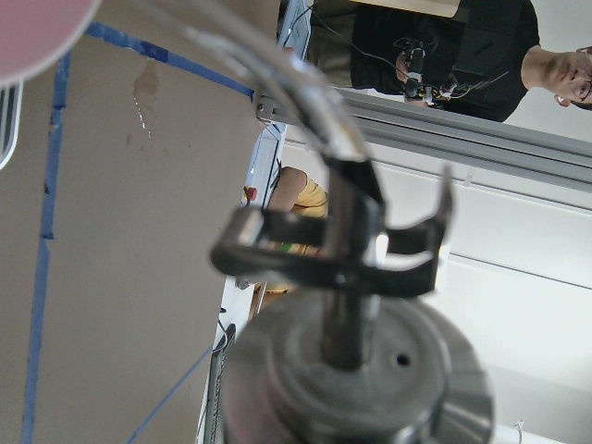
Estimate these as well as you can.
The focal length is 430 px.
Q1. Looking at this photo, what's the depth of the spout located at <342, 177>, in mm? Leave out the unit.
A1. 137

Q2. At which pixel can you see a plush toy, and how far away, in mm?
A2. no plush toy in view

